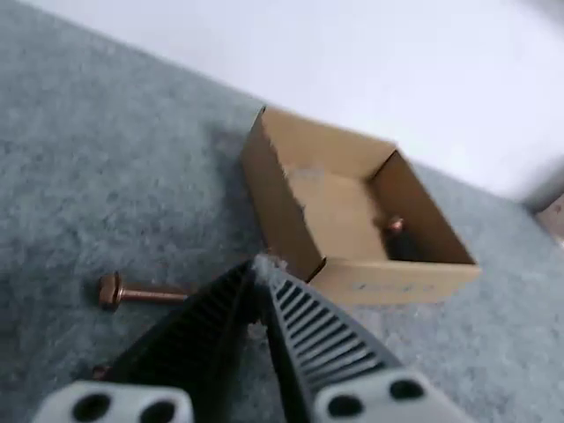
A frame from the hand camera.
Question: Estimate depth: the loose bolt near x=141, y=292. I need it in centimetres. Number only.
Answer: 20.7

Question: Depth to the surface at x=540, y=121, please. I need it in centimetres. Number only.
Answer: 49.0

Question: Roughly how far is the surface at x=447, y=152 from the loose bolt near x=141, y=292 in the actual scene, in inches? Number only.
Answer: 17.2

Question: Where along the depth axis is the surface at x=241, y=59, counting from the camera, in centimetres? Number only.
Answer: 41.7

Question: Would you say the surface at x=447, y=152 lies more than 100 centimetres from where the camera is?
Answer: no

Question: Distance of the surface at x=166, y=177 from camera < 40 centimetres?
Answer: yes

